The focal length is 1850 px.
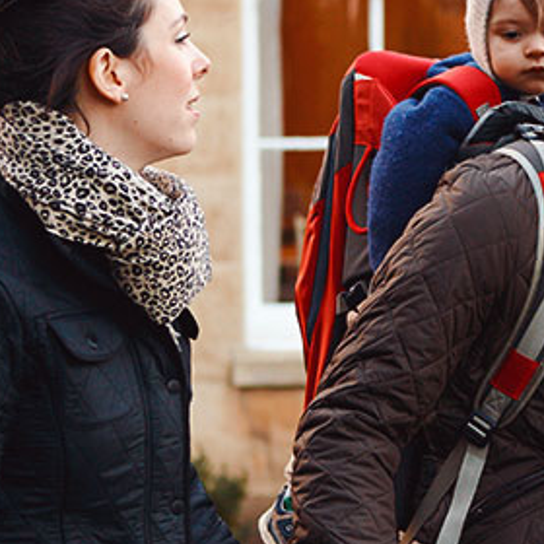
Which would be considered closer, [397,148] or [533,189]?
[533,189]

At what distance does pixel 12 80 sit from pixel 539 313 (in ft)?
2.77

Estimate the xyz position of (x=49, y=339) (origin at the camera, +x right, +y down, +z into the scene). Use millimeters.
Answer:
(-301, 91, 2528)

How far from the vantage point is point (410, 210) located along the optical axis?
350 centimetres

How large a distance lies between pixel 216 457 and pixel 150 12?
6189 mm

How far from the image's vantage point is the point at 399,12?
353 inches

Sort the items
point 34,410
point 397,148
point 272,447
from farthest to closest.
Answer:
point 272,447 > point 397,148 > point 34,410

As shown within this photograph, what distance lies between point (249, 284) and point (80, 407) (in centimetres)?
634

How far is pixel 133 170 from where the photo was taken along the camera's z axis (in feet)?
8.91

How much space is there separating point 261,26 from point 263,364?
5.37ft

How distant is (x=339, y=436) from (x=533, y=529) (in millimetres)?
336

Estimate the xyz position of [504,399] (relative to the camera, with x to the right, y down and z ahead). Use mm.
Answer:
(348, 191, 2764)

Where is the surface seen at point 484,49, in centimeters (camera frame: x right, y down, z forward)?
(45, -47, 392)

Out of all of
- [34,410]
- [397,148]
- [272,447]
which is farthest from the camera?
[272,447]

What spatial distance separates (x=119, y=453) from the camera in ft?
8.38

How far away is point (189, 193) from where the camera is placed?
2895 mm

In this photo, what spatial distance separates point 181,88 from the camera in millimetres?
2731

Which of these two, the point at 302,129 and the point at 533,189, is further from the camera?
the point at 302,129

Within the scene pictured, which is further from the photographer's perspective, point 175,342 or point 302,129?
point 302,129

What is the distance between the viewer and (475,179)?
2820 mm

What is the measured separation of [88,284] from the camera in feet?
8.57

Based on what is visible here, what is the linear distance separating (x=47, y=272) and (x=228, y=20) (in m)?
6.22

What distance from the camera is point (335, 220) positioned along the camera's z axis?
12.7 ft
